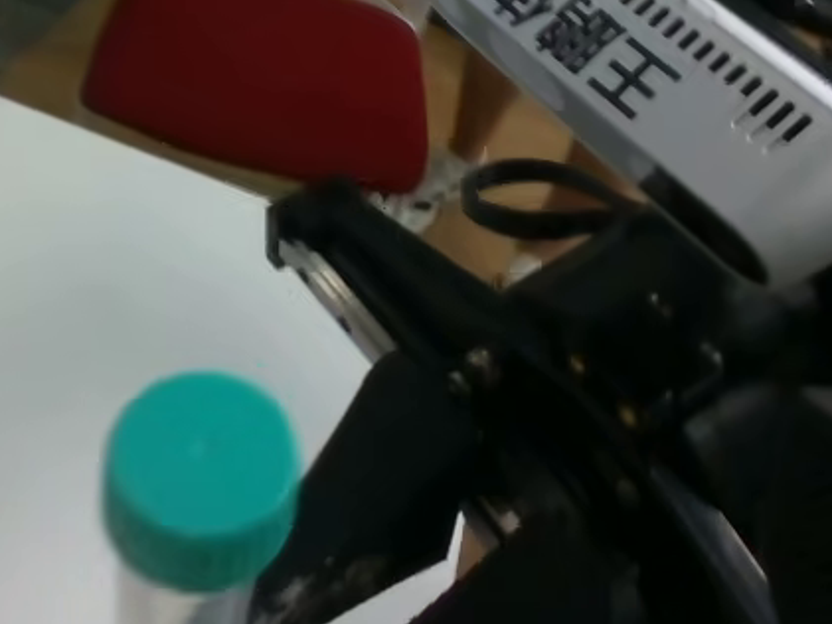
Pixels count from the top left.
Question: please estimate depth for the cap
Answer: Approx. 0.126 meters

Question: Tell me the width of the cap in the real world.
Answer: Approx. 0.020 meters

